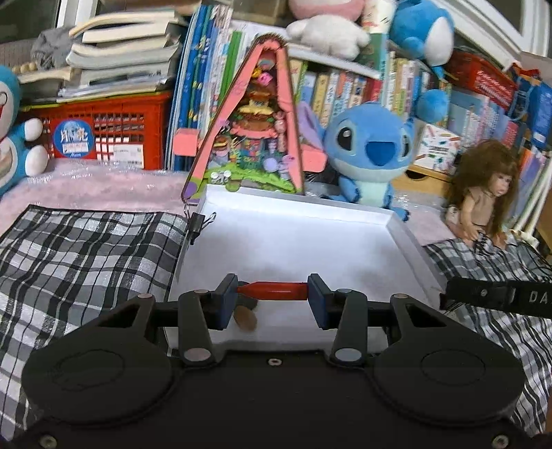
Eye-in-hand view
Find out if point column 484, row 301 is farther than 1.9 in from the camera yes
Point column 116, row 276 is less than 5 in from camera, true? no
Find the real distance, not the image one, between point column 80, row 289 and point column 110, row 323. 7.2 in
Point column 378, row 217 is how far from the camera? 15.3 in
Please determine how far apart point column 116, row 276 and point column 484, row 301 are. 11.8 in
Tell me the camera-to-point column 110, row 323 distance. 2.7 in
